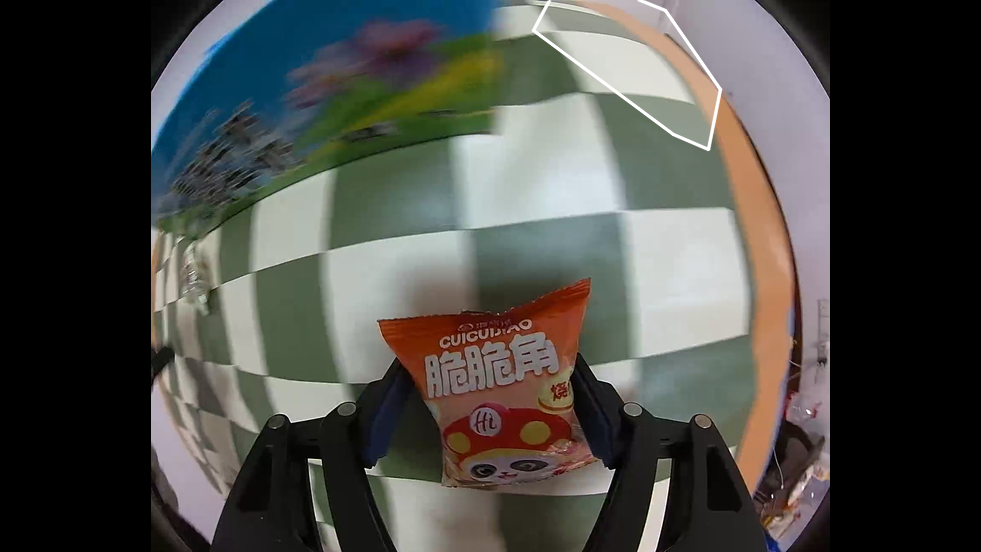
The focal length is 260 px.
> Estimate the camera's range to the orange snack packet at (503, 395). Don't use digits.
Eighty-four millimetres.
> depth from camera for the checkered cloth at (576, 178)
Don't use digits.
One hundred fifteen millimetres.
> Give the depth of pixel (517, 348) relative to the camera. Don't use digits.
Eighty-seven millimetres.
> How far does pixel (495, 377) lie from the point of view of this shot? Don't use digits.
Eighty-six millimetres.
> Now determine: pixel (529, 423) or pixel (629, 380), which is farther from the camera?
Pixel (629, 380).
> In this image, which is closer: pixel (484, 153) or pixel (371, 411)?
Pixel (371, 411).
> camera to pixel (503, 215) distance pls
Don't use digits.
One hundred eighteen millimetres.
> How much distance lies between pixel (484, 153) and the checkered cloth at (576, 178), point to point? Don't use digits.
Forty-seven millimetres.
